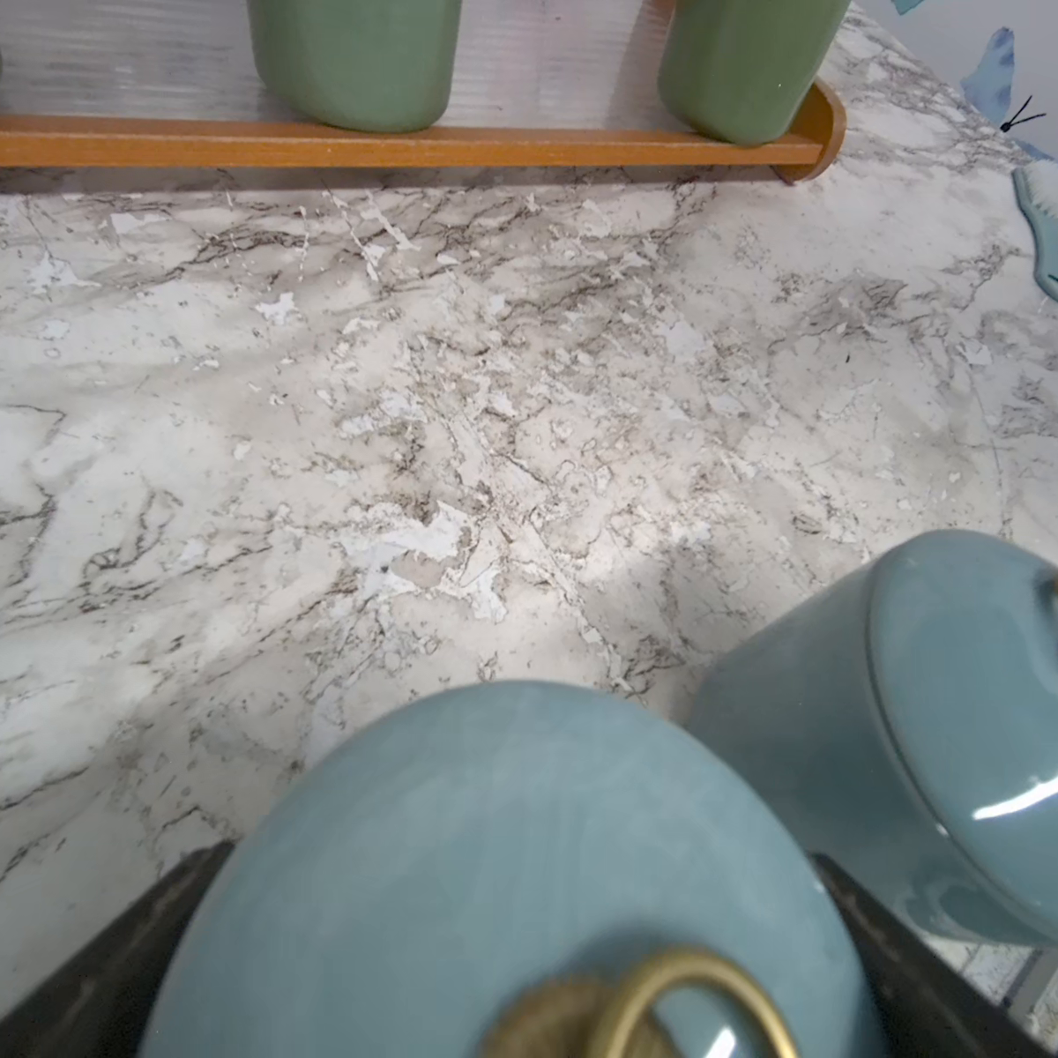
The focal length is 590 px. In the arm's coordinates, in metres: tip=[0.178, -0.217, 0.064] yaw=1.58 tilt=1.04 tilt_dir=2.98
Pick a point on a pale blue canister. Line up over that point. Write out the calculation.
Pale blue canister: pixel (954, 721)
Going straight down, the gripper lands at: (501, 874)
Error right in the image: about 0.075 m
Error up in the image: about 0.021 m
Image right, in the arm's axes = (cos(yaw), sin(yaw)) = (cos(1.58), sin(1.58)) = (-0.009, 1.000)
Image up, in the arm's axes = (-sin(yaw), cos(yaw)) = (-1.000, -0.009)
Move = error right * image right + error up * image up = 0.075 * (-0.009, 1.000) + 0.021 * (-1.000, -0.009) = (-0.022, 0.075) m
Target = tip + move = (0.178, -0.217) + (-0.022, 0.075) = (0.156, -0.142) m
Length of the move = sqrt((-0.022)^2 + 0.075^2) = 0.078 m
Lined up before the move (within 0.02 m)? 0.078 >= 0.02, so no
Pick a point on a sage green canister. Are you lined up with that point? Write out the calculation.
Sage green canister: pixel (742, 53)
Going straight down, the gripper lands at: (501, 874)
Error right in the image: about 0.108 m
Error up in the image: about 0.300 m
Image right, in the arm's axes = (cos(yaw), sin(yaw)) = (cos(1.58), sin(1.58)) = (-0.009, 1.000)
Image up, in the arm's axes = (-sin(yaw), cos(yaw)) = (-1.000, -0.009)
Move = error right * image right + error up * image up = 0.108 * (-0.009, 1.000) + 0.300 * (-1.000, -0.009) = (-0.301, 0.105) m
Target = tip + move = (0.178, -0.217) + (-0.301, 0.105) = (-0.123, -0.112) m
Length of the move = sqrt((-0.301)^2 + 0.105^2) = 0.319 m
Lined up (within 0.02 m)? 0.319 >= 0.02, so no
